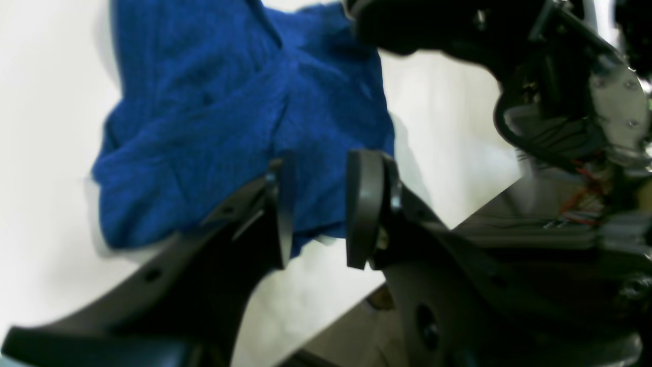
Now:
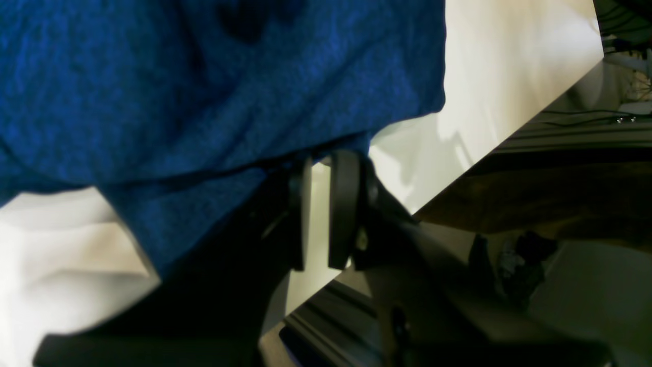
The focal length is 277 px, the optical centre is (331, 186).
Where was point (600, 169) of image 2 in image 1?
[541, 268]
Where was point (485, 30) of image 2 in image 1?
[430, 162]
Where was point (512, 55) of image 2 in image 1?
[450, 178]
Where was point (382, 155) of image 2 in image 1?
hidden
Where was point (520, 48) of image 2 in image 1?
[455, 173]
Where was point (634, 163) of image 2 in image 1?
[567, 264]
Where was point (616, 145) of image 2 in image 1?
[550, 248]
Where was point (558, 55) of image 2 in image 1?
[485, 178]
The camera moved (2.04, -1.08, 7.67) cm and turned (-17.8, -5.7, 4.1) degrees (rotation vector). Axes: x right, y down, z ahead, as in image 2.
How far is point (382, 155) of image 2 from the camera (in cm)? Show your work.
Same point in image 1: hidden, so can't triangulate
Estimated depth ~ 17.9 cm
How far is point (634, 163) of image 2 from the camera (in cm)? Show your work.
Same point in image 1: (567, 264)
Lens distortion: too large to triangulate
Estimated depth ~ 63.9 cm
